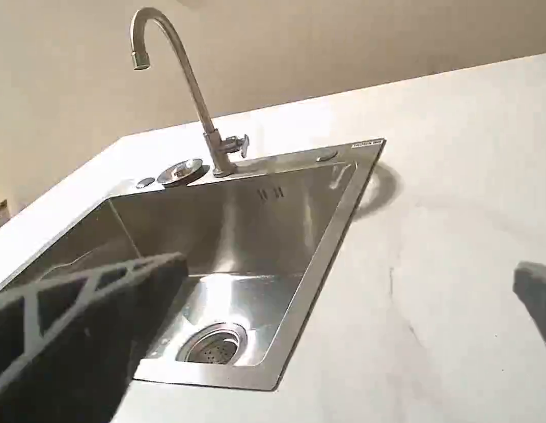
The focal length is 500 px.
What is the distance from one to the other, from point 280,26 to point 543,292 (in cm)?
122.1

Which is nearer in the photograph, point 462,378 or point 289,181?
point 462,378

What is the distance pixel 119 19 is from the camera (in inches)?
53.63

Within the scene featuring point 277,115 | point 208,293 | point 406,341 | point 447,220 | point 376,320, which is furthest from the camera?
point 277,115

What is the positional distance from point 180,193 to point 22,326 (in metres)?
0.77

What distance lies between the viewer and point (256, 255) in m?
0.82

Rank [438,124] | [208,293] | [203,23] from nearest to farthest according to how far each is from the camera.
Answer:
[208,293] < [438,124] < [203,23]

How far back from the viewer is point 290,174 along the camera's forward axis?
2.419 ft

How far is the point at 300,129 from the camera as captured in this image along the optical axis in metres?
0.90

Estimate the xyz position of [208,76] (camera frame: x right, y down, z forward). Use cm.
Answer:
(-18.9, -36.6, 137.1)

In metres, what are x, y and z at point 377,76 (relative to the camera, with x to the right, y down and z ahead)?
(0.259, -0.333, 1.206)

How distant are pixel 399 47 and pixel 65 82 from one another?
1.04 meters

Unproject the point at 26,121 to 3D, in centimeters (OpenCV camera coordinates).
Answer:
(-84.4, -28.6, 169.8)

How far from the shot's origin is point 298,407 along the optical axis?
38.9cm

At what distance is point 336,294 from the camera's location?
0.48 metres

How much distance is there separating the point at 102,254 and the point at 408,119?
1.898ft

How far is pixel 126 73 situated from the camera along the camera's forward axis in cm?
145.5

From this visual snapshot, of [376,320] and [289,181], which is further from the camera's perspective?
[289,181]

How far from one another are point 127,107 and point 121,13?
287 millimetres

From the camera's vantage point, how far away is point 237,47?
129.1 cm

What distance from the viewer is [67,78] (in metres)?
1.54

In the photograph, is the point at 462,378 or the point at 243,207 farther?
the point at 243,207

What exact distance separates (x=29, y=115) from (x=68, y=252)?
1023 millimetres
